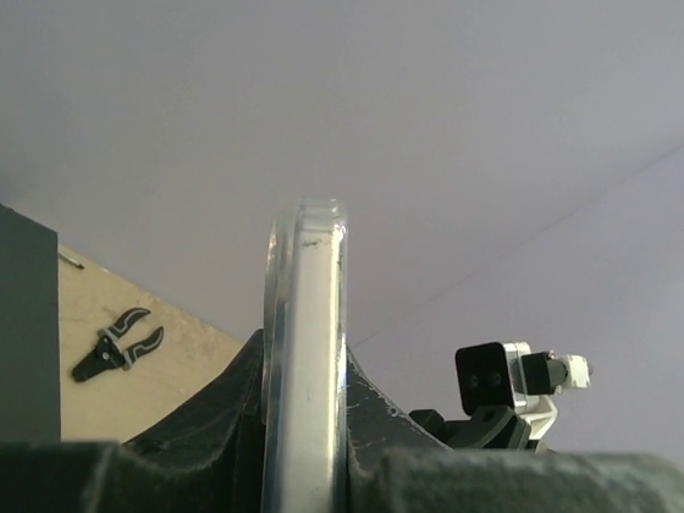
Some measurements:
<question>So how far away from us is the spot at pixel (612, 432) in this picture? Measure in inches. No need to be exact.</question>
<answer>roughly 28 inches</answer>
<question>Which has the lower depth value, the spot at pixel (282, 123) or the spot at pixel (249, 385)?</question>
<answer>the spot at pixel (249, 385)</answer>
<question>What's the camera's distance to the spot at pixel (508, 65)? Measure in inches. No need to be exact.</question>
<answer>roughly 25 inches</answer>
